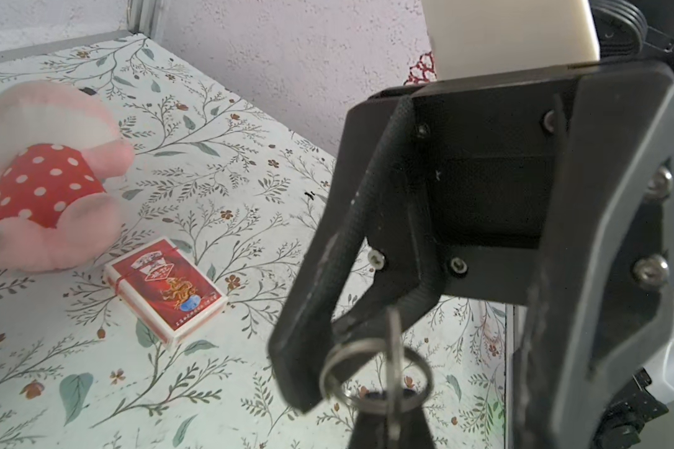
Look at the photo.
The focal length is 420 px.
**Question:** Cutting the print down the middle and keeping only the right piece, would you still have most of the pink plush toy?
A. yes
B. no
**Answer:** B

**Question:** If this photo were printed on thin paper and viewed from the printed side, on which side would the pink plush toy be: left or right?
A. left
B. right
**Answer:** A

